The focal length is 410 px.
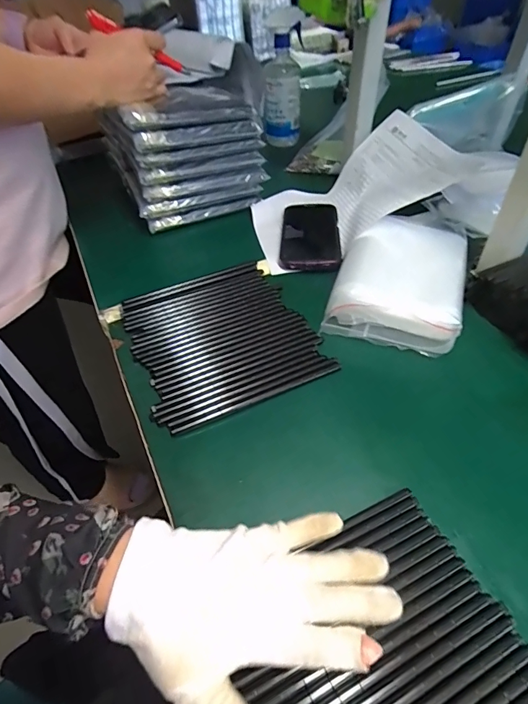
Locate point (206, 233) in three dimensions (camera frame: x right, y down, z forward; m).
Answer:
(-0.093, -0.191, 0.659)

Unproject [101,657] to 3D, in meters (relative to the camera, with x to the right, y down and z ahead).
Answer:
(-0.146, 0.275, 0.369)

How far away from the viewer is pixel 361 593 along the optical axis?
0.834 ft

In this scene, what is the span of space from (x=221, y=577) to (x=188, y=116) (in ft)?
1.768

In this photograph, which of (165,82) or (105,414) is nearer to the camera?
(165,82)

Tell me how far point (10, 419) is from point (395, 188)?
72.7cm

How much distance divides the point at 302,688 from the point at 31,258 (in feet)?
1.759

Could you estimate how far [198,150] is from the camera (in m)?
0.568

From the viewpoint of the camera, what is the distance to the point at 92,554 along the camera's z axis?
9.57 inches

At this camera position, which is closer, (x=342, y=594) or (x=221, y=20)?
(x=342, y=594)

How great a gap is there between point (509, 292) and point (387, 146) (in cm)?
31.9

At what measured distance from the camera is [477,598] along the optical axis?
0.264m

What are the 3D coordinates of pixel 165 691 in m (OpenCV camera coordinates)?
(-0.053, 0.181, 0.219)

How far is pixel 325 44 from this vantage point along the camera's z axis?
136.6cm

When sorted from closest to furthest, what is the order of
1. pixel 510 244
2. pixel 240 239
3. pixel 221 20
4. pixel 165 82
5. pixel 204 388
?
pixel 204 388, pixel 510 244, pixel 165 82, pixel 240 239, pixel 221 20

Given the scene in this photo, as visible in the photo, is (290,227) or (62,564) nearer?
(62,564)

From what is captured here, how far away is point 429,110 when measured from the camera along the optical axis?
29.20 inches

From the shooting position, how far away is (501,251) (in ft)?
1.553

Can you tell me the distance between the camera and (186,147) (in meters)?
0.557

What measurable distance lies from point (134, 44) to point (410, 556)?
0.599 metres

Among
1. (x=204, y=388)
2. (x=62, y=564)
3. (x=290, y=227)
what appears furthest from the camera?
(x=290, y=227)

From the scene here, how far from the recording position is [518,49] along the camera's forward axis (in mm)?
672

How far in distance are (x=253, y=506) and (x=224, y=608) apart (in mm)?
117
